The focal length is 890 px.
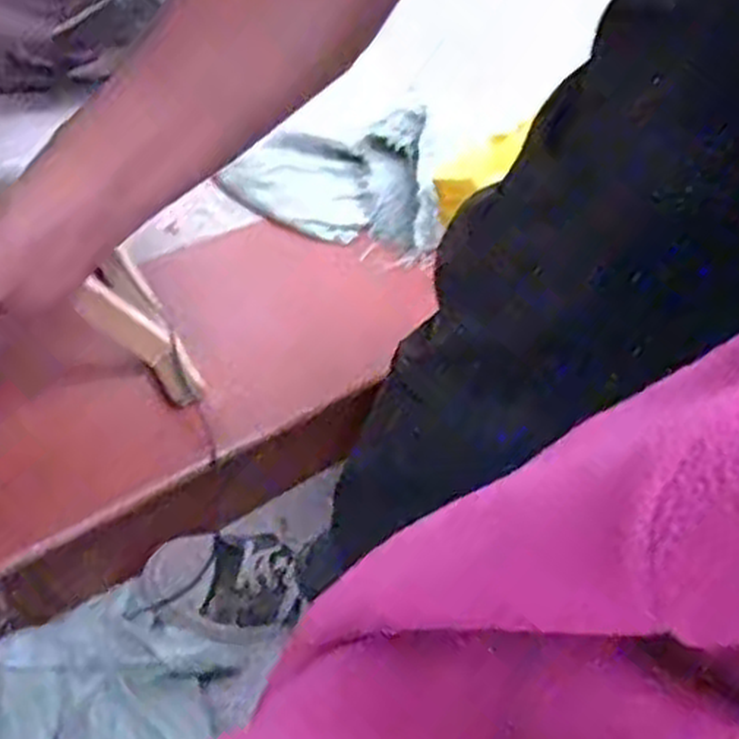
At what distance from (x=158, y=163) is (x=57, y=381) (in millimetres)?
397

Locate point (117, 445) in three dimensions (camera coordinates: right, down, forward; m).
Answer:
(-0.230, 0.070, 0.811)

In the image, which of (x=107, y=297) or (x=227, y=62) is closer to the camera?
(x=227, y=62)

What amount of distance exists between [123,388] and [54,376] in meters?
0.06

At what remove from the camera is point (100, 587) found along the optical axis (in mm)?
806

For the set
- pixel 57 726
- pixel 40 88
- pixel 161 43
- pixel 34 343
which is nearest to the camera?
pixel 161 43

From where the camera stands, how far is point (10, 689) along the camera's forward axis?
695 millimetres

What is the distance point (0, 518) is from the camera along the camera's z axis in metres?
0.75

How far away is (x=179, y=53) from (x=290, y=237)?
2.141 feet

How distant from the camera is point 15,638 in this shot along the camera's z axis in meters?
0.71

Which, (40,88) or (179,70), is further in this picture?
(40,88)

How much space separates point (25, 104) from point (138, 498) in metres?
0.38

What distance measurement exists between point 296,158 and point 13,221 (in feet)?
2.28

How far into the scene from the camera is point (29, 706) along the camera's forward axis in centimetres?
68.6

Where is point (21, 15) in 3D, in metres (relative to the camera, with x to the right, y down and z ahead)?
(-0.215, -0.219, 0.544)

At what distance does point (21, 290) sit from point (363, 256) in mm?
648

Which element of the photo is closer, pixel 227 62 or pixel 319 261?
pixel 227 62

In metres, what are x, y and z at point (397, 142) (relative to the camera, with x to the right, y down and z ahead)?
(0.034, -0.279, 1.094)

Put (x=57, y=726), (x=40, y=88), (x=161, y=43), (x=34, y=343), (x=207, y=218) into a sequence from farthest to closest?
(x=207, y=218), (x=34, y=343), (x=57, y=726), (x=40, y=88), (x=161, y=43)

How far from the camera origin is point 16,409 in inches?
30.23

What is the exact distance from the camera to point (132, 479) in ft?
2.67

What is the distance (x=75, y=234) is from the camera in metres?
0.44

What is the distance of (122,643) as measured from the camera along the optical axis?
0.70m
